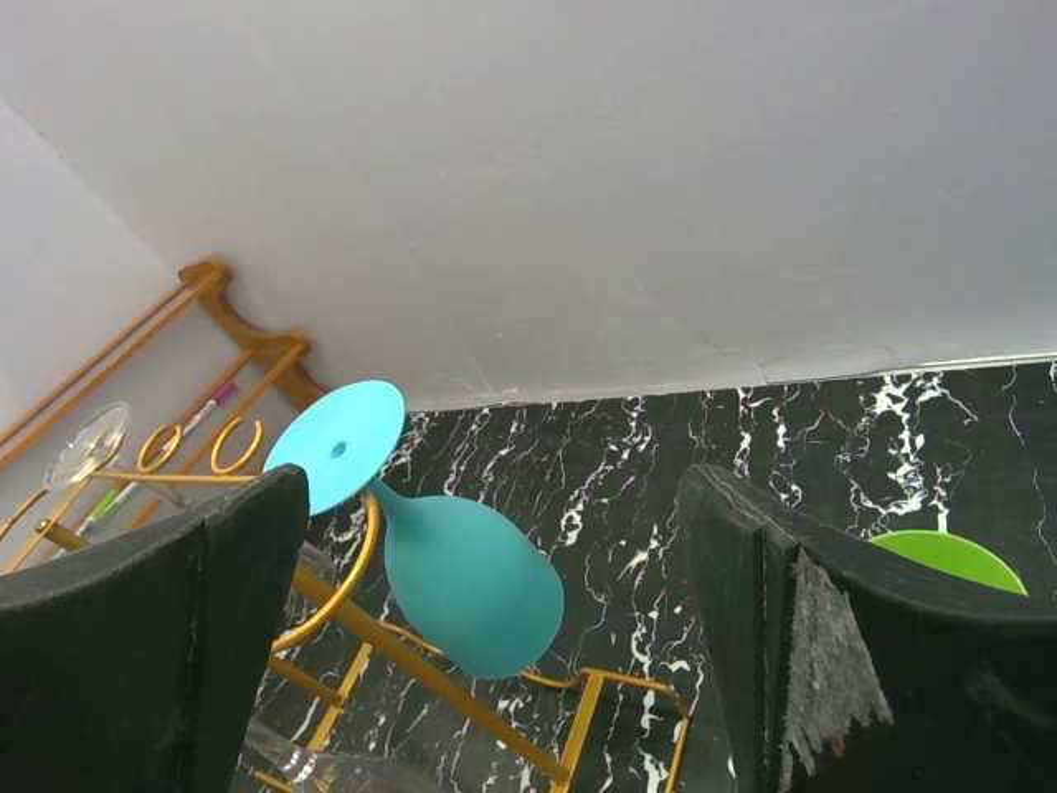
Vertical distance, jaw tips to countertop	38.8 cm
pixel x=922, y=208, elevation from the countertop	15.0 cm
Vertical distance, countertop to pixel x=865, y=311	5.6 cm
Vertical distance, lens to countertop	48.3 cm
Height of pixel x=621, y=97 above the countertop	30.8 cm
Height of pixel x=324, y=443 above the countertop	33.9 cm
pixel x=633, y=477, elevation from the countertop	0.0 cm
